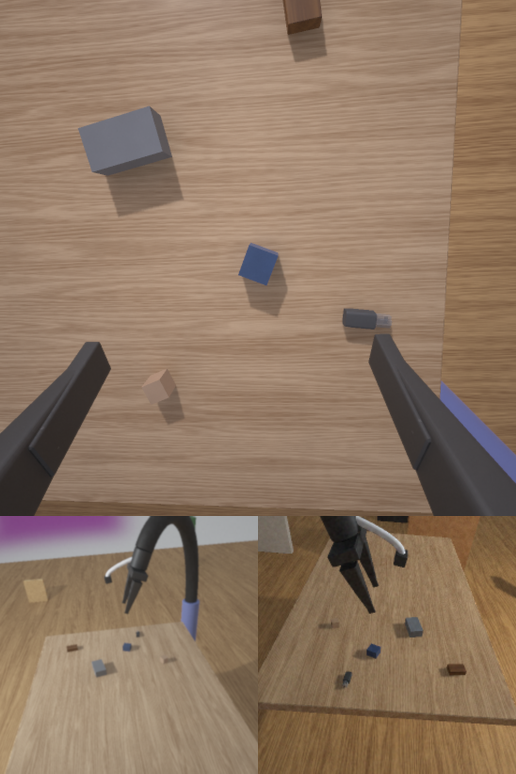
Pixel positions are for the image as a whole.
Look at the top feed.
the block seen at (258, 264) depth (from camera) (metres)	0.263
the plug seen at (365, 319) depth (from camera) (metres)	0.274
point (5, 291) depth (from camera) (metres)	0.307
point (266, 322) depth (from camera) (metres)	0.294
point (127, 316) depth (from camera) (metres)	0.303
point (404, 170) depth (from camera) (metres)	0.264
